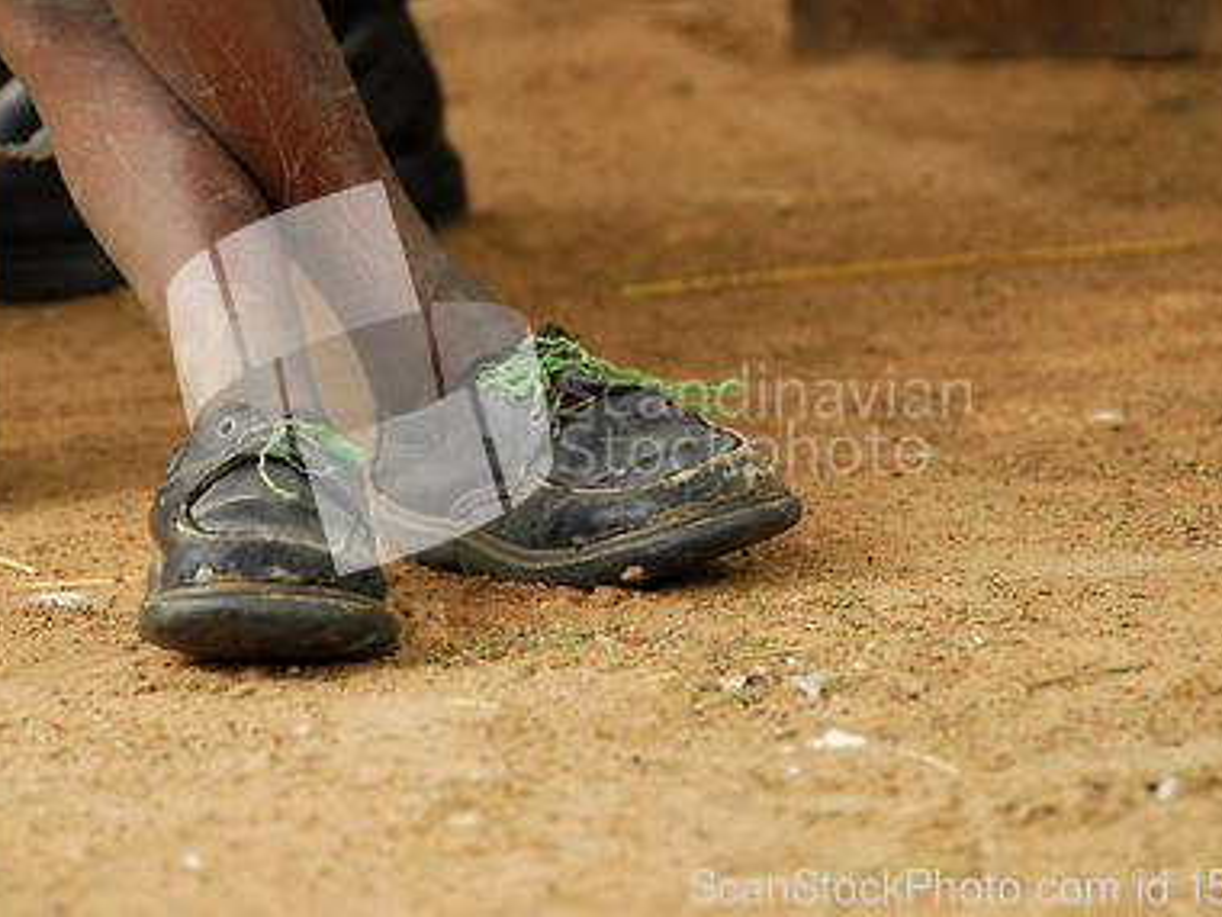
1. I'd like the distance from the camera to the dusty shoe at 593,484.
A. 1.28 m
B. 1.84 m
A. 1.28 m
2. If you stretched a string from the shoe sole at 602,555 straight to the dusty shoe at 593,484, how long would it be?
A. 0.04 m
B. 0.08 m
A. 0.04 m
